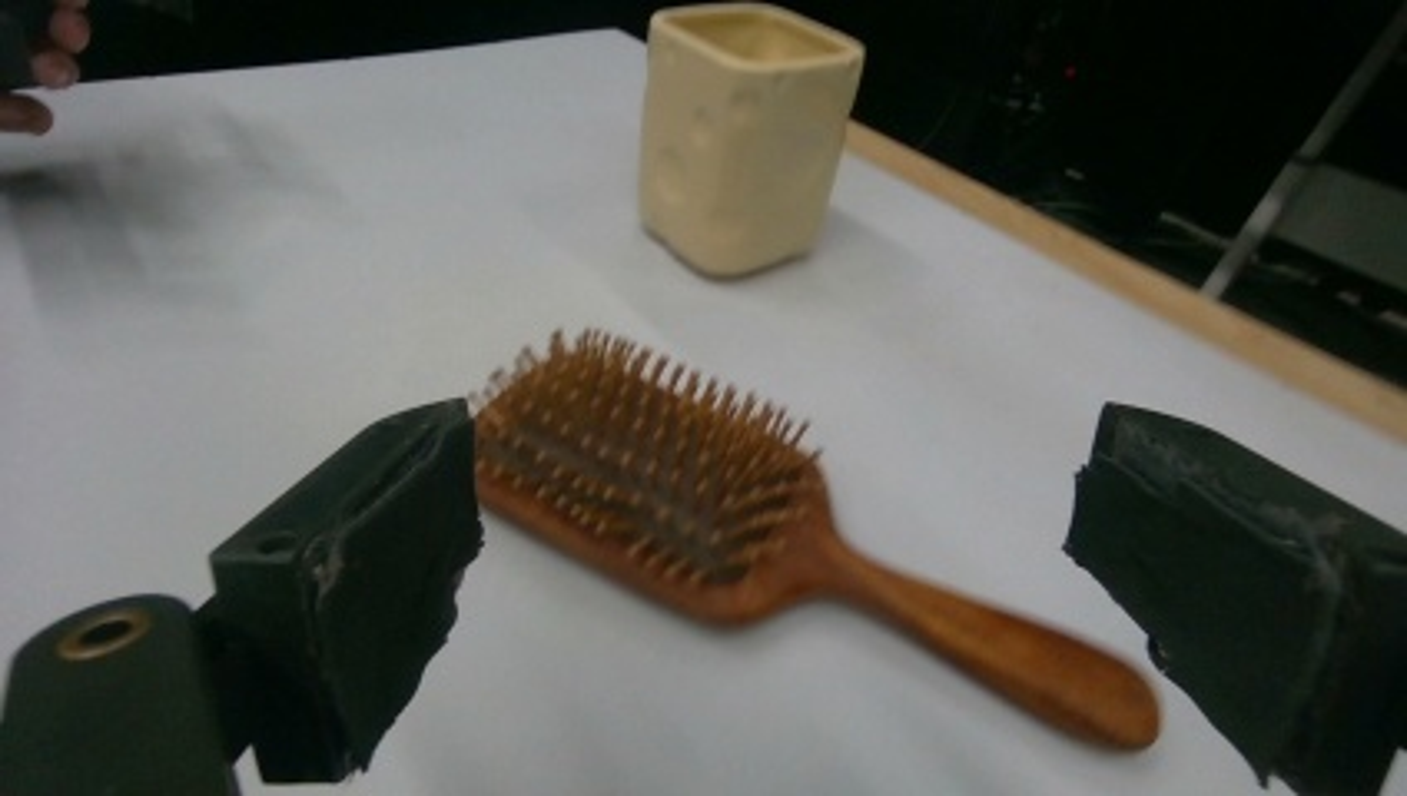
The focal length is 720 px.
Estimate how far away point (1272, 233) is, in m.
1.411
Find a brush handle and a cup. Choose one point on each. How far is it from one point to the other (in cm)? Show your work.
Brush handle: at (1076, 688), depth: about 21.1 cm
Cup: at (754, 71), depth: about 30.0 cm
Offset across the image: about 23.9 cm
Depth offset = 30.0 - 21.1 = 8.9 cm
Distance = sqrt(offset across the image^2 + depth offset^2) = sqrt(23.9^2 + 8.9^2) = 25.5 cm
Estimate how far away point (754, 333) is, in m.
0.347
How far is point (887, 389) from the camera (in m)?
0.325
